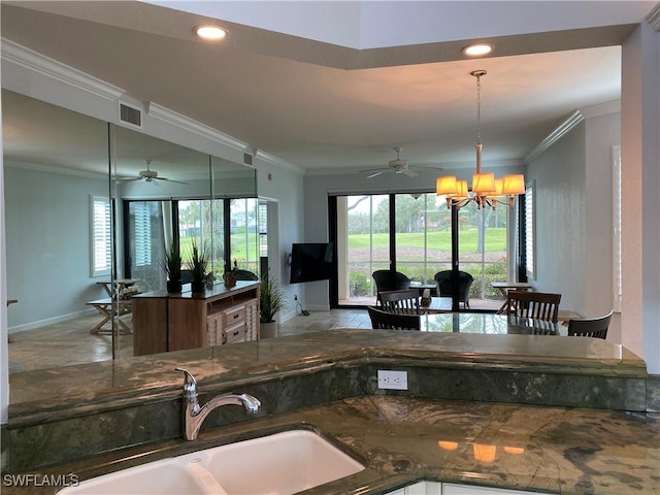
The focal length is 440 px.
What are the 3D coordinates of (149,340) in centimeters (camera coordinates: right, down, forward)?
(-162, 84, 397)

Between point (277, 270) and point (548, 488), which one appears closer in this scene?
point (548, 488)

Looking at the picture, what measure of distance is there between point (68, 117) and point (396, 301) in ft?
9.84

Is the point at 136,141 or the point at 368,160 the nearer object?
the point at 136,141

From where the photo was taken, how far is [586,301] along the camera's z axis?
4227mm

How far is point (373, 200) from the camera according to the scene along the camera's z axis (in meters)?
8.43

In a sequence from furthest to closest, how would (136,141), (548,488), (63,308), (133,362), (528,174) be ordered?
(528,174) → (136,141) → (63,308) → (133,362) → (548,488)

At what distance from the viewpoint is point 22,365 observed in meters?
2.62

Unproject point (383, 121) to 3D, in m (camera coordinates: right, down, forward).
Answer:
(0.56, -1.32, 4.64)

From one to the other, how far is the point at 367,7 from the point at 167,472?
171 centimetres

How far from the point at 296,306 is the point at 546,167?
4676 mm

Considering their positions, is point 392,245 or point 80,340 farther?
point 392,245

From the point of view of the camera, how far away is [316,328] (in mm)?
6992

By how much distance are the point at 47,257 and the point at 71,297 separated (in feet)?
1.12

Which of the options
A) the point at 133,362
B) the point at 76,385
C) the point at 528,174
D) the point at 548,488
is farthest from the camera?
the point at 528,174

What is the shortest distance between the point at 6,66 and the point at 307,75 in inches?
74.2

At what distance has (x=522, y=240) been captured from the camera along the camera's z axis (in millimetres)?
7406

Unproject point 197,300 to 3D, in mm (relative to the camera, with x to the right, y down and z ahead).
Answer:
(-1218, 488, 4070)

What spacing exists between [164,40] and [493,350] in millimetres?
2477

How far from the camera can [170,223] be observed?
4.31 m

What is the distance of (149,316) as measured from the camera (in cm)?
399

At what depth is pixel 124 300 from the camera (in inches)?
143

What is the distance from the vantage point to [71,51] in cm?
277
